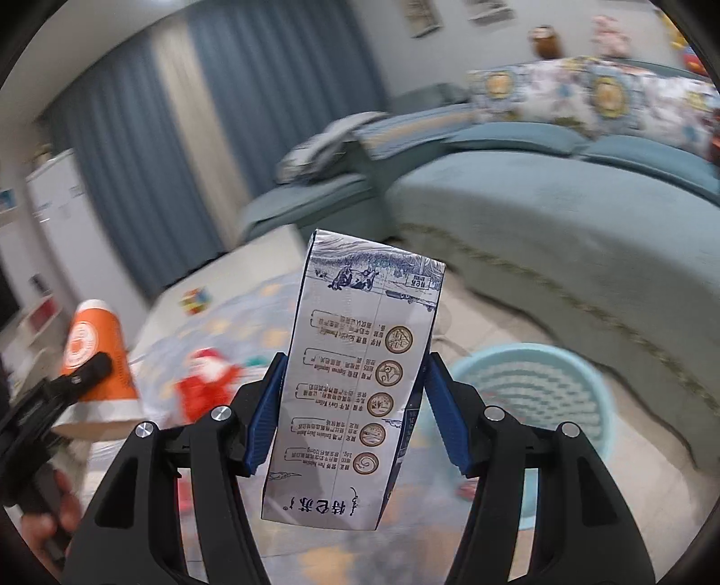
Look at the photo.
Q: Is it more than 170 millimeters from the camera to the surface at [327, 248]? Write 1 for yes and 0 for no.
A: 0
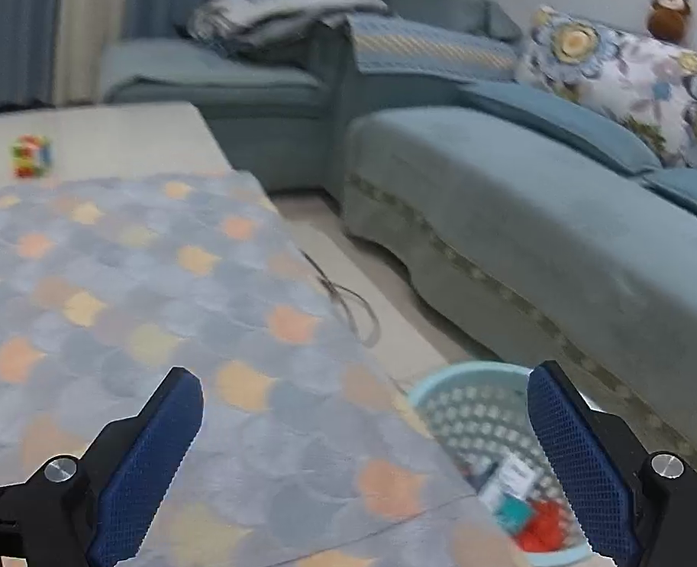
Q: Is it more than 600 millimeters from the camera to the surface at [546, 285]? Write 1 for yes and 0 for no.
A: 1
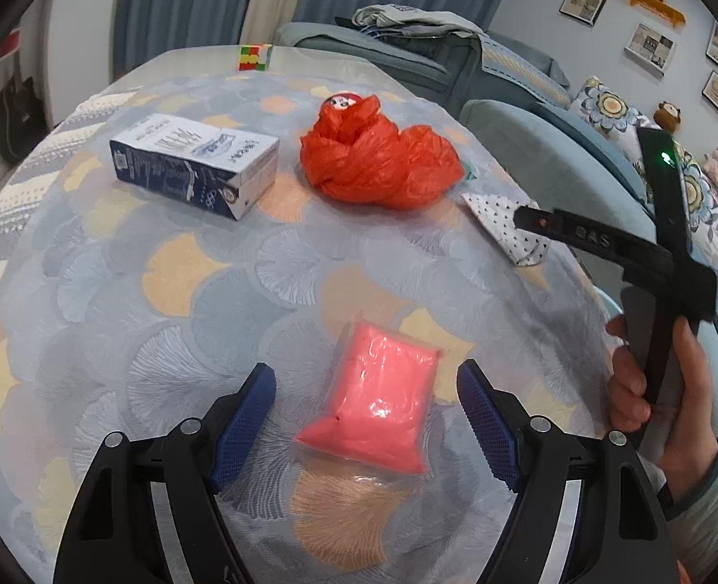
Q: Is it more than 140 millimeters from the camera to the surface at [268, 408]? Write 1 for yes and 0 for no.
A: 0
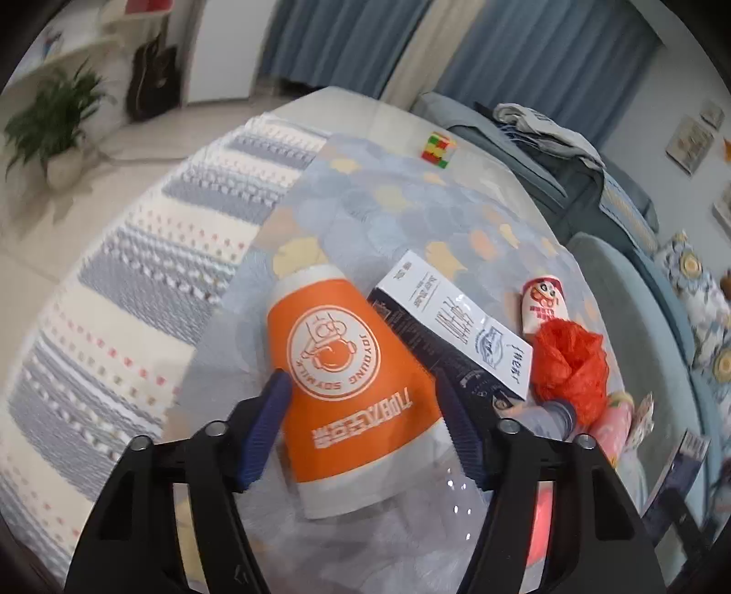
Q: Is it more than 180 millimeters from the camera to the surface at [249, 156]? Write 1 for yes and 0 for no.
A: 1
